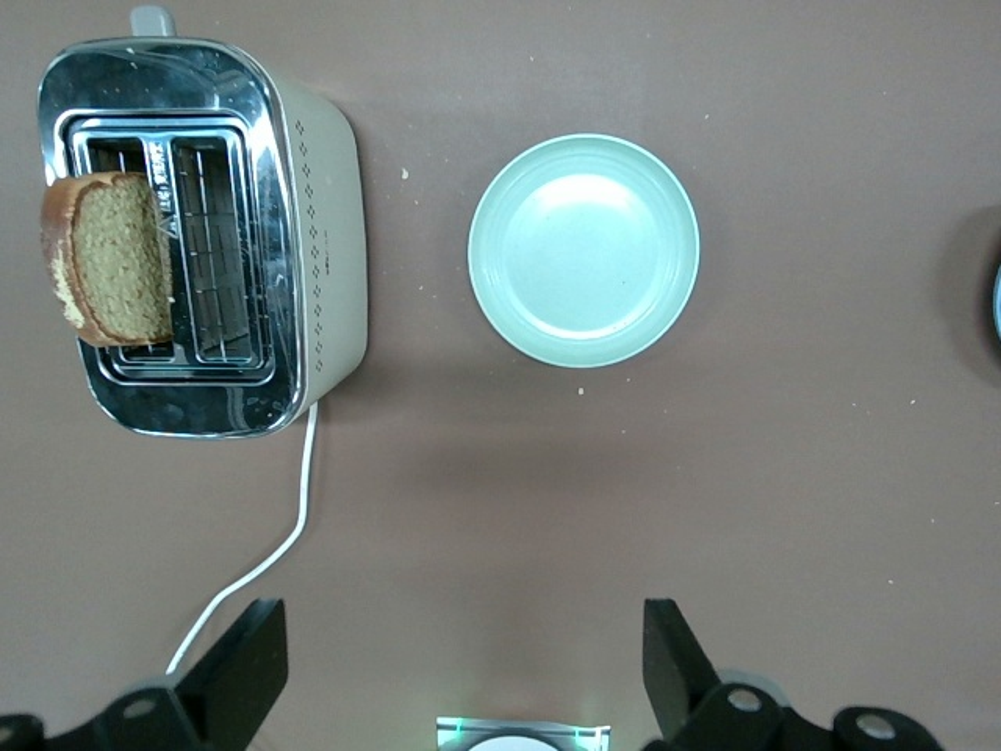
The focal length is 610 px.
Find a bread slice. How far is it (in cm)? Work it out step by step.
Position in the image: (105, 251)
Opposite edges: (97, 175), (116, 344)
Apparent size = sqrt((116 - 97)**2 + (344 - 175)**2) = 170 px
True size ~ 9.9 cm
Distance from the camera = focal length * true size / apparent size = 610 * 9.9 / 170 = 35.5 cm
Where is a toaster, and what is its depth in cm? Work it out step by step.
Position in the image: (247, 157)
Opposite edges: (184, 38), (238, 435)
Apparent size = sqrt((238 - 184)**2 + (435 - 38)**2) = 401 px
True size ~ 24.1 cm
Distance from the camera = focal length * true size / apparent size = 610 * 24.1 / 401 = 36.7 cm
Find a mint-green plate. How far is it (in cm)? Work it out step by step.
Position in the image: (585, 227)
Opposite edges: (583, 135), (583, 366)
Apparent size = 366 - 135 = 231 px
True size ~ 19.7 cm
Distance from the camera = focal length * true size / apparent size = 610 * 19.7 / 231 = 52.0 cm
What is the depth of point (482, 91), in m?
0.513
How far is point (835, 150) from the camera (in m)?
0.513
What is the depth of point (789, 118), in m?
0.508
